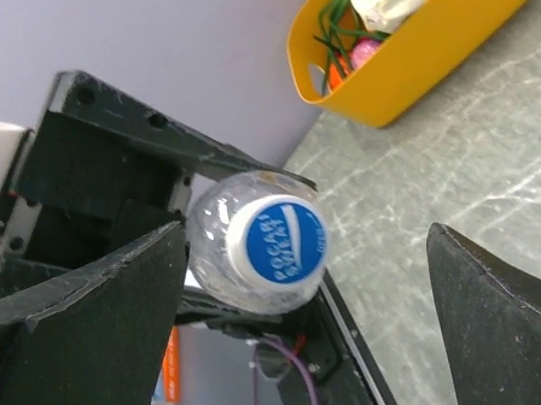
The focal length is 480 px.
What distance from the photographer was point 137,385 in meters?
0.116

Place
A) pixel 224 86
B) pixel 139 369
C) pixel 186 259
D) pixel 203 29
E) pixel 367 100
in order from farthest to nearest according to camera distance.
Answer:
pixel 224 86, pixel 203 29, pixel 367 100, pixel 186 259, pixel 139 369

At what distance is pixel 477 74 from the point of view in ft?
1.740

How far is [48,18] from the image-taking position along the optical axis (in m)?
0.623

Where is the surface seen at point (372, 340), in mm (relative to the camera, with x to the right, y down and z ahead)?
(118, 159, 546)

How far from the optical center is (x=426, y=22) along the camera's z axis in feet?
1.583

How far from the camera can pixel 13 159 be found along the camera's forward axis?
227mm

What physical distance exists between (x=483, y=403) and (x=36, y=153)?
205 millimetres

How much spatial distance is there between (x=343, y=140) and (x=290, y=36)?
17.0cm

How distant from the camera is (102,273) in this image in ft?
0.347

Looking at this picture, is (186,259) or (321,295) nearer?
(186,259)

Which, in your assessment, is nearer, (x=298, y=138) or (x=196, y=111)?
(x=196, y=111)

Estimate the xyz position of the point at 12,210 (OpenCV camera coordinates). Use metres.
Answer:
(-0.118, 0.003, 0.231)

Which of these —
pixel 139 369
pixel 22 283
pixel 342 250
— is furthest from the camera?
pixel 342 250

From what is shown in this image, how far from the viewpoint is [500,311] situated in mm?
83

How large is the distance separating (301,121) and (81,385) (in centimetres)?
74.2

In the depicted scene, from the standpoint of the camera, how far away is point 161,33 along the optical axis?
0.664 metres

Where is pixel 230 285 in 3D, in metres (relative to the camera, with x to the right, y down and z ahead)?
(-0.015, 0.031, 0.183)

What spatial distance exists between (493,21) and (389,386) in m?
0.420

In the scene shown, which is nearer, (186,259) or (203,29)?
(186,259)

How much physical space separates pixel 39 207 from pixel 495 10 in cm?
48.7

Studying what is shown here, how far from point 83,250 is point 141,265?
0.478 ft

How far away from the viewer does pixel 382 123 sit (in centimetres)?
61.2
